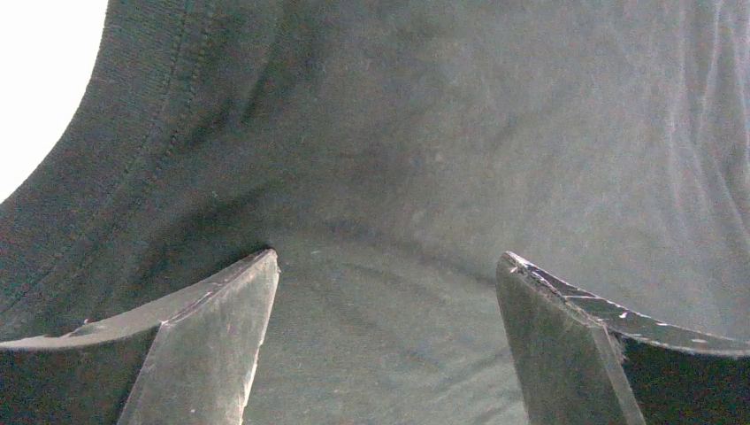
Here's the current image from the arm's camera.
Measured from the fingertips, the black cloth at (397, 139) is 5.3 cm away.
